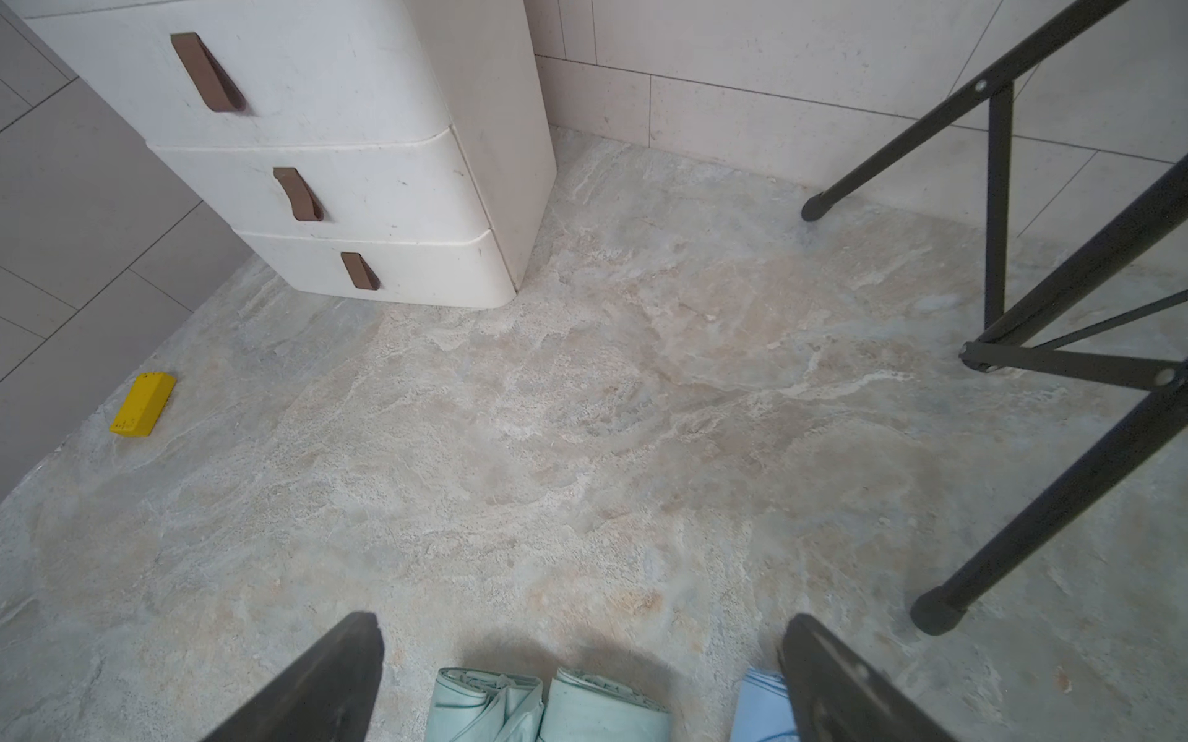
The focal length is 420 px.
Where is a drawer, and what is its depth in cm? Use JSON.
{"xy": [393, 191], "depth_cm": 30.8}
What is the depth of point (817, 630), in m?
0.082
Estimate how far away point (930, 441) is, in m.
0.287
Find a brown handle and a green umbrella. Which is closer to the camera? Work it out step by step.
Brown handle: at (216, 88), depth: about 25.9 cm
Green umbrella: at (489, 707), depth: about 22.8 cm
Depths: 22.8 < 25.9
Closer: green umbrella
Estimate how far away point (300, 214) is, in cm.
34.0
